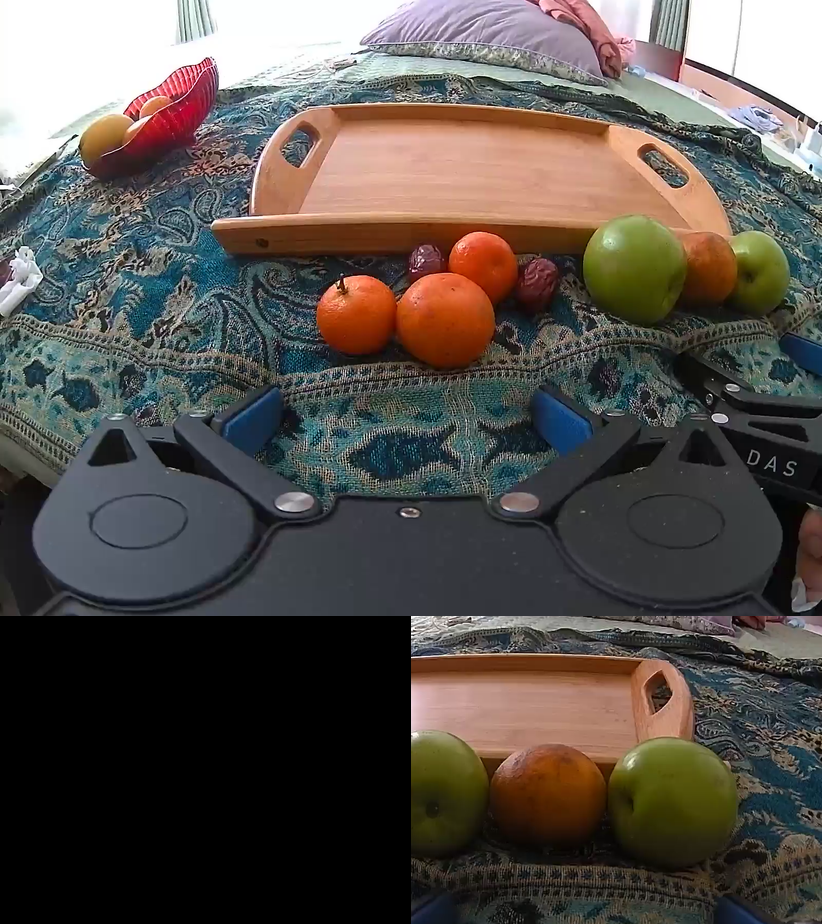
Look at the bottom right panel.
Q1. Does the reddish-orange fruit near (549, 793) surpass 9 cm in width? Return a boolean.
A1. False

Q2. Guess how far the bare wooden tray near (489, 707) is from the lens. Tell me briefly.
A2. Depth: 32.0 cm.

